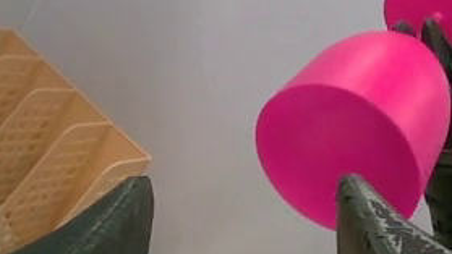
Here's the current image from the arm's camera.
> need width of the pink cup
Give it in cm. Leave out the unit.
9.8
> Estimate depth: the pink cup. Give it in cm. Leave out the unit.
26.1
